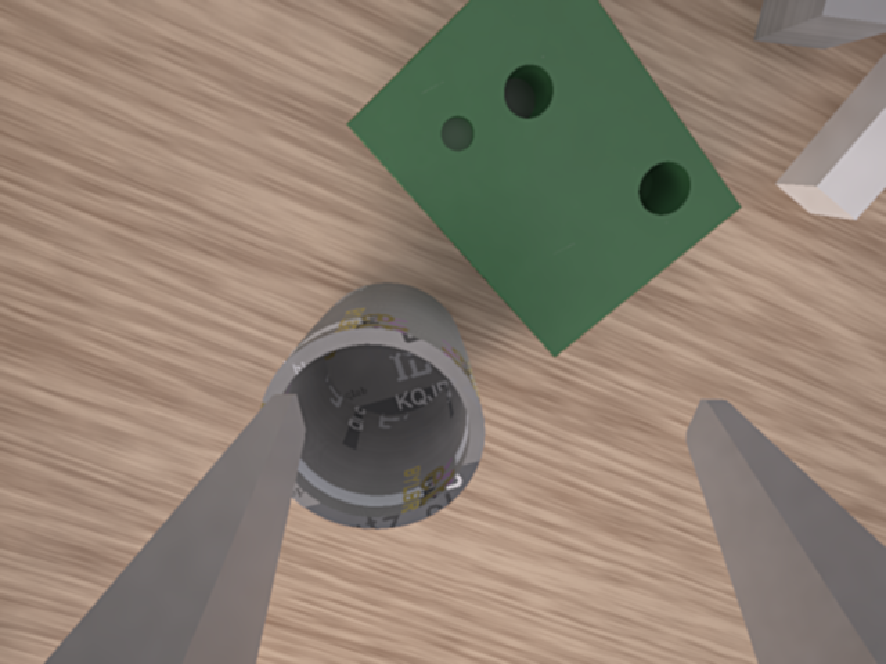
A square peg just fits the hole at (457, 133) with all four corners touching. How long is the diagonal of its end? 1.0cm
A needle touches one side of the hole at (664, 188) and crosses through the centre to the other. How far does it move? 1.6cm
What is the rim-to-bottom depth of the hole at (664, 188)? 3.1cm
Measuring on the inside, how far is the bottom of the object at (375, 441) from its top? 6.3cm
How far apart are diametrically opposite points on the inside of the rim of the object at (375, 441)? 5.6cm
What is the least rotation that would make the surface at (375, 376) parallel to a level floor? 0 deg
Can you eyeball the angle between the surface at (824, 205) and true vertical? 0 deg
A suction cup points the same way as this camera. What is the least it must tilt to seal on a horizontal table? 18 deg
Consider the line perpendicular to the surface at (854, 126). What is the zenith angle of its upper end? 90 deg
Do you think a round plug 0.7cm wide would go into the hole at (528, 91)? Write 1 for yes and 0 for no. 1
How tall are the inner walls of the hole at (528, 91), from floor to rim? 2.9cm
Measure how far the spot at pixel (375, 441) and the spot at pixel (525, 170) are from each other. 11.1cm
